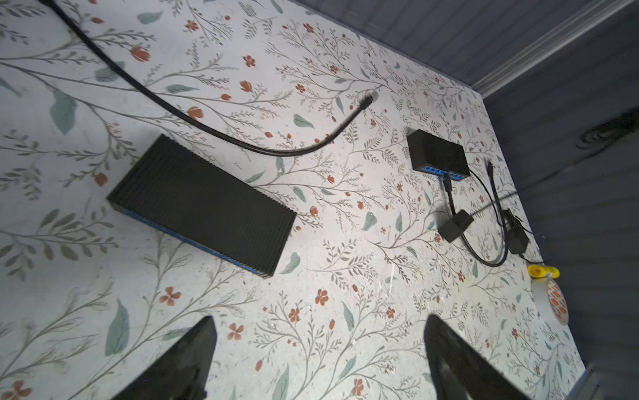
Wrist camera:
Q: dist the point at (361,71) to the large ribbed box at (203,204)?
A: Approx. 0.364 meters
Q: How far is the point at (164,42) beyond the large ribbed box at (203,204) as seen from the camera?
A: Approx. 0.051 meters
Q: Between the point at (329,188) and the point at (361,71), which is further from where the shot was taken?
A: The point at (361,71)
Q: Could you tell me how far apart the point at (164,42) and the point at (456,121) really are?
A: Approx. 0.594 meters
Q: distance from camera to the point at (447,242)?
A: Approx. 0.397 meters
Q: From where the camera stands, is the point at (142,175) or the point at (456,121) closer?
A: The point at (142,175)
